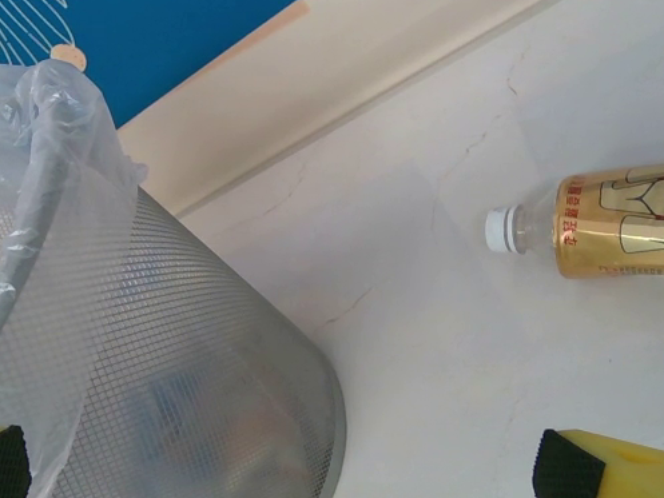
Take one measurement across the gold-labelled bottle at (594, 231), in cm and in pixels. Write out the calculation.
Real size: about 6.1 cm
Opposite edges: (594, 172), (594, 277)
Apparent size = 277 - 172 = 105 px
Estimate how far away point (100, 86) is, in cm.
55.2
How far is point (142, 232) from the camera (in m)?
0.254
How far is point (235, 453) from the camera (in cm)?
29.1
